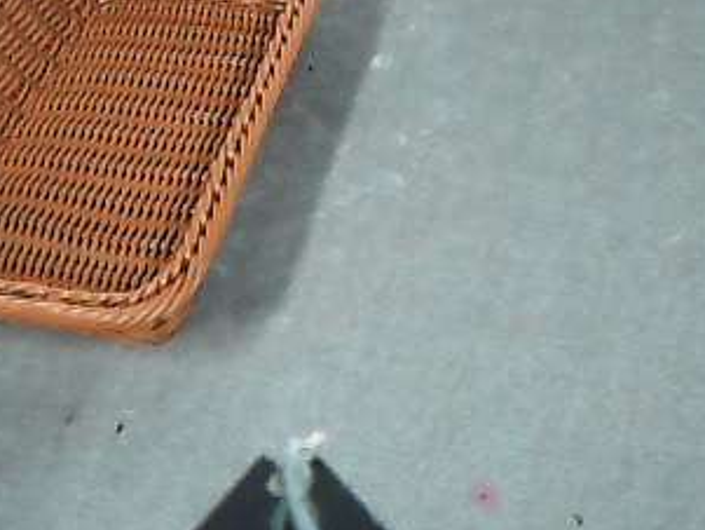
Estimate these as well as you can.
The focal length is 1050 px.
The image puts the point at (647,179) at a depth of 51.3 cm.
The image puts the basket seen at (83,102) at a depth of 56.7 cm.
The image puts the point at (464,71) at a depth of 57.0 cm.
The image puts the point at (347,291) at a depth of 48.6 cm.
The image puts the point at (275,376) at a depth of 46.2 cm.
